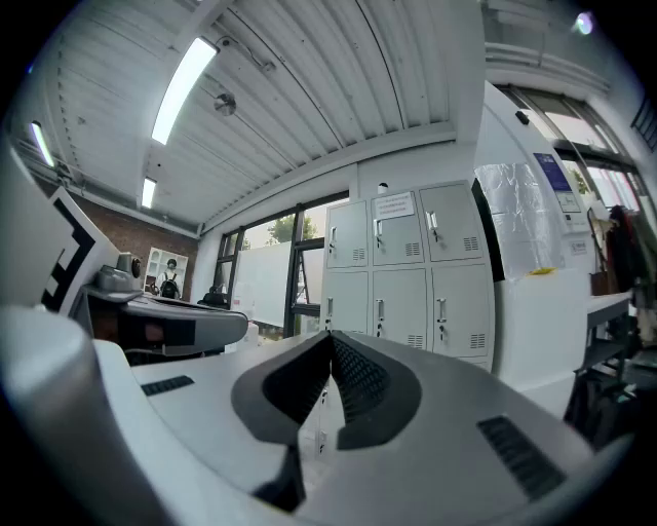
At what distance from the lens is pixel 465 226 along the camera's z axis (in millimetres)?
631

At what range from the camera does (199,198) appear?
101.80 inches

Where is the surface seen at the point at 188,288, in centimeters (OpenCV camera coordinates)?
(-407.9, 84.4, 347.4)

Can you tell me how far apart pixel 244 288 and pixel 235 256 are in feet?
6.13

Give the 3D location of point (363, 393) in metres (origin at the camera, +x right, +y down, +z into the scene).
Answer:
(0.017, 0.071, 0.065)

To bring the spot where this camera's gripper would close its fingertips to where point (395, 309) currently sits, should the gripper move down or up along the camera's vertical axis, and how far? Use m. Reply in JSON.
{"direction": "down", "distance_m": 0.202}

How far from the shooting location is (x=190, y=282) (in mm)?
3552

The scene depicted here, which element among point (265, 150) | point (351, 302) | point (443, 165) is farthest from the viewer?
point (265, 150)

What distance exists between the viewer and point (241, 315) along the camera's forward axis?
123 millimetres

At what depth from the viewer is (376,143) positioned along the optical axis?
146.1cm

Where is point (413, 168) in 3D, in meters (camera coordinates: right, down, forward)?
(0.818, -0.897, 1.323)

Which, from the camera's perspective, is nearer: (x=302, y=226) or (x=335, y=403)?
(x=335, y=403)

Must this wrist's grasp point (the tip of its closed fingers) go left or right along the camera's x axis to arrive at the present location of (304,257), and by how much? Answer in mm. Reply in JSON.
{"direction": "left", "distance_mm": 377}

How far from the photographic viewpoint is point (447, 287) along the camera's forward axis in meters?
0.62

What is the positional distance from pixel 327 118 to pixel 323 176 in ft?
2.33

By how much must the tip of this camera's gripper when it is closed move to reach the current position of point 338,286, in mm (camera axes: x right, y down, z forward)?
(48, 110, 802)

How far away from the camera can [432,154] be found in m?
1.24

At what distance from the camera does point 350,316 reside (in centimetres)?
82.8

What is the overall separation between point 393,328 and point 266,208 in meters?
2.67

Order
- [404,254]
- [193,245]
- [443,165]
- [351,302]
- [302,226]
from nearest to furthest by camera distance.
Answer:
[404,254] → [351,302] → [443,165] → [302,226] → [193,245]

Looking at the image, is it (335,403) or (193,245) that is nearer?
(335,403)

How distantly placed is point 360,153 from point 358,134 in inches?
9.38

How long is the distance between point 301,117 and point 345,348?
1987mm

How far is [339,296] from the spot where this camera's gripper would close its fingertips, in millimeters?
802

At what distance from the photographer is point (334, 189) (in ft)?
6.74

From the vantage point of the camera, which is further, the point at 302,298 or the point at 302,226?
the point at 302,226

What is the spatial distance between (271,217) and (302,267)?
52.72 inches
